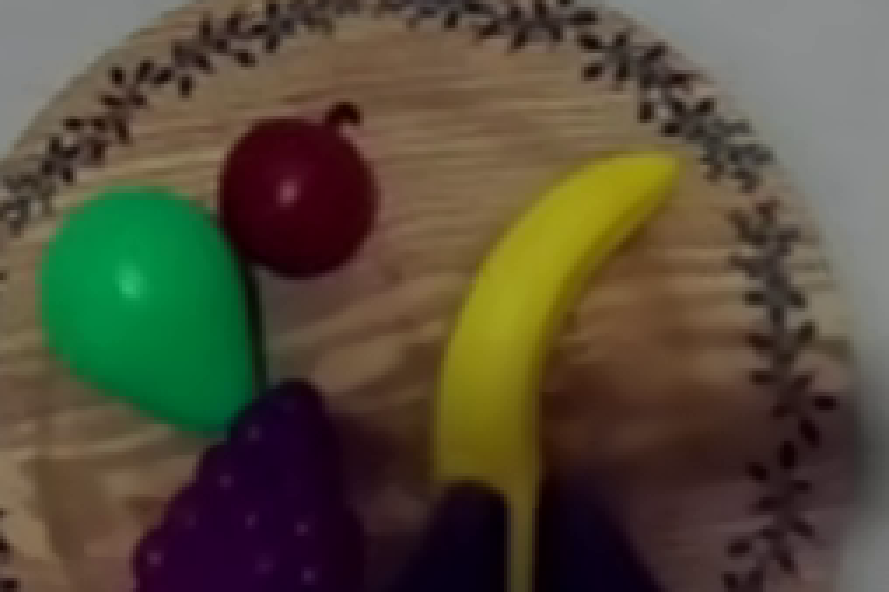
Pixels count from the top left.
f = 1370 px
Straight-line distance, the small red fruit at (299, 183) to the wooden board at (502, 78): 80 millimeters.
The real-world width of the small red fruit at (299, 183) is close to 47 millimeters.
From the look of it, the wooden board is 438 millimeters from the camera.
